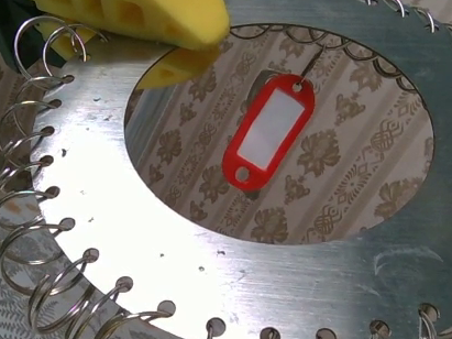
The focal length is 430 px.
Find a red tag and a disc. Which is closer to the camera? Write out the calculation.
Red tag: pixel (280, 110), depth ≈ 15.6 cm
Disc: pixel (338, 286), depth ≈ 9.3 cm
Depths: 9.3 < 15.6
Answer: disc
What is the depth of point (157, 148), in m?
0.88
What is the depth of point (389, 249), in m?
0.10
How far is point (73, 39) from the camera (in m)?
0.14
